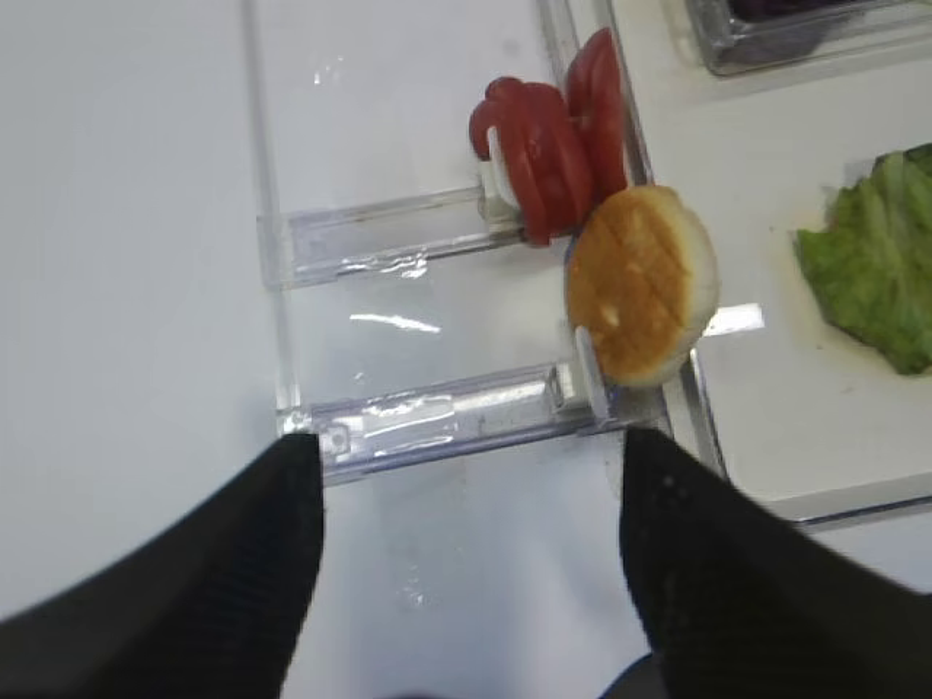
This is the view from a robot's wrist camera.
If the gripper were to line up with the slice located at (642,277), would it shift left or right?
Should be right.
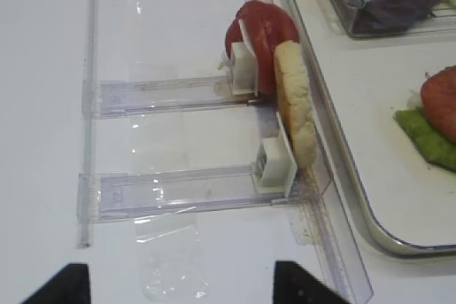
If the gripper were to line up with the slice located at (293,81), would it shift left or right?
Should be right.
